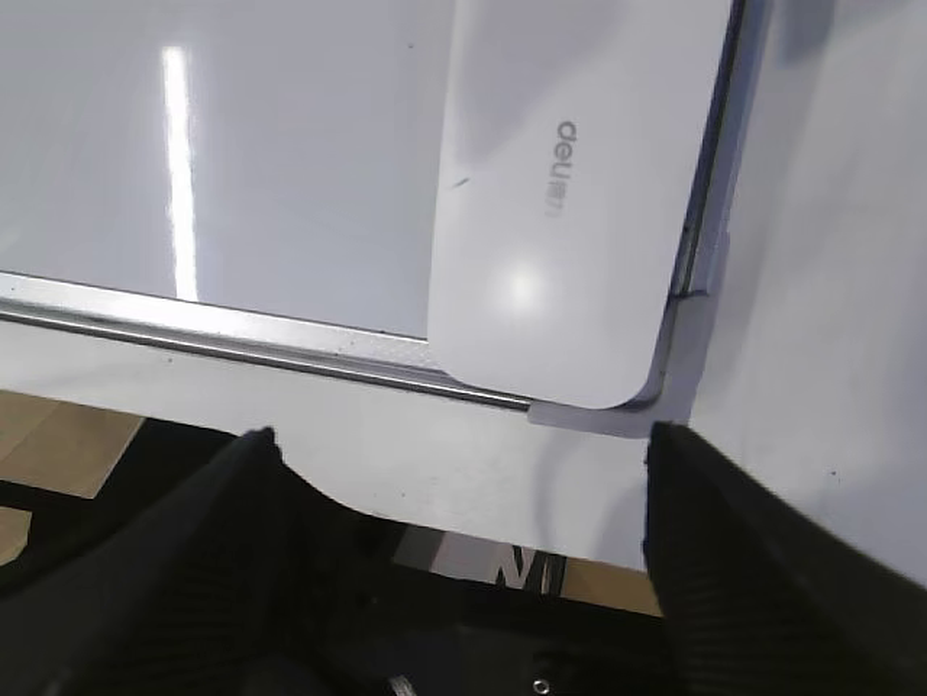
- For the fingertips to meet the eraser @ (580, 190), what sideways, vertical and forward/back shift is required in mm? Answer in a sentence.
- Go 30 millimeters to the right, 31 millimeters up and 69 millimeters forward.
